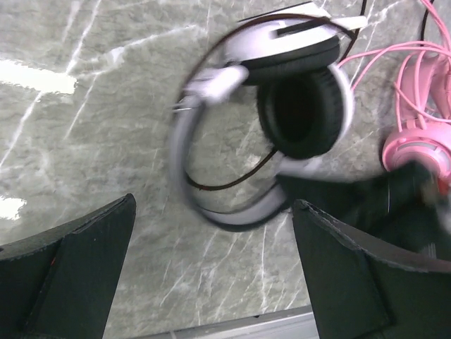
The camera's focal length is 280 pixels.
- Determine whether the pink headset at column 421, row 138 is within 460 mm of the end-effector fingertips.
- Yes
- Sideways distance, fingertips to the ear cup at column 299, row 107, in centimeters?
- Roughly 7.4 cm right for the ear cup at column 299, row 107.
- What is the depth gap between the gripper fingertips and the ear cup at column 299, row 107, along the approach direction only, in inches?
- Roughly 5.1 in.
